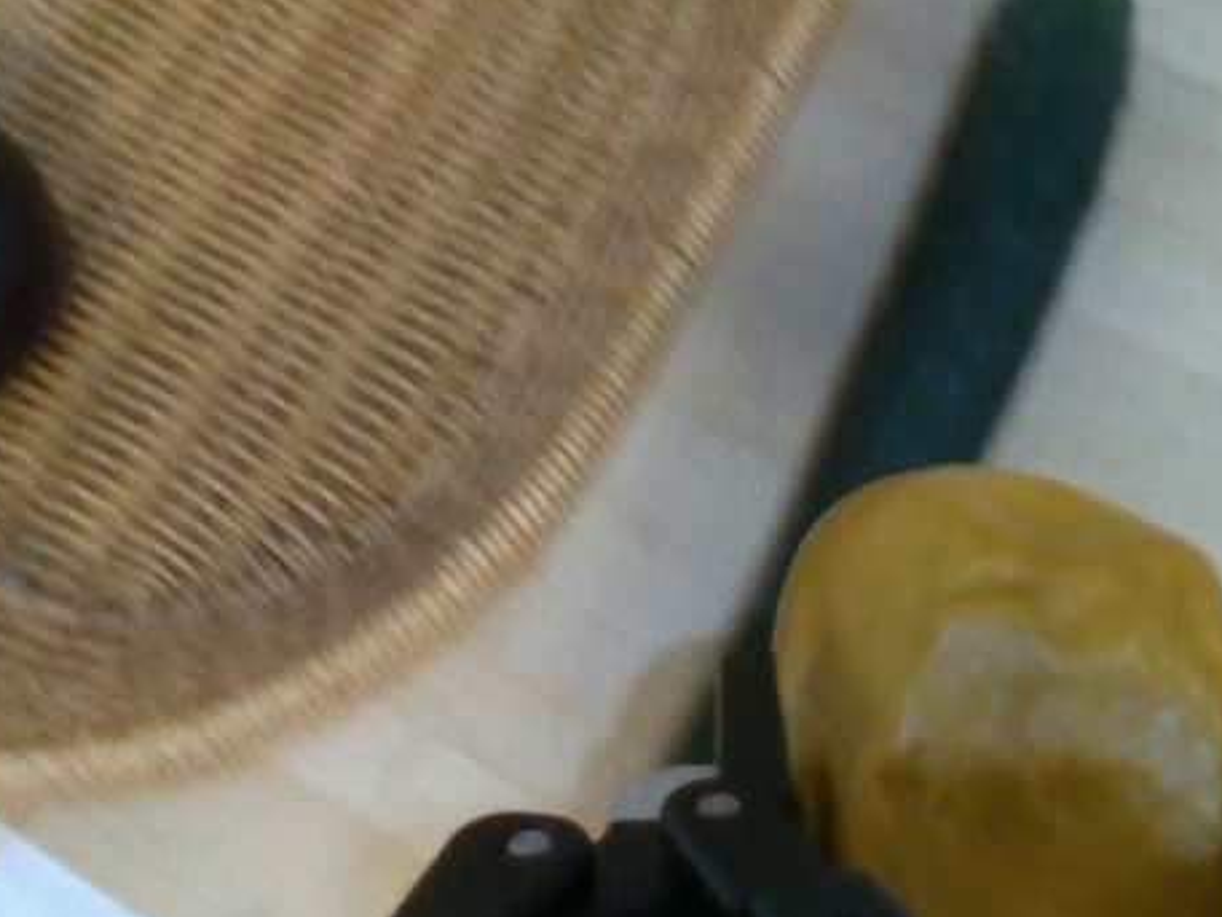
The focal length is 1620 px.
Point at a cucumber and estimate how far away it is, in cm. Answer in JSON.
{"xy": [1016, 178], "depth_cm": 37.0}
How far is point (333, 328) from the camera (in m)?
0.39
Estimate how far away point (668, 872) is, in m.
0.13
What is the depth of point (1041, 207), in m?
0.37
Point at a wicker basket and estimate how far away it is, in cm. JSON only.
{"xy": [397, 108], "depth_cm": 40.8}
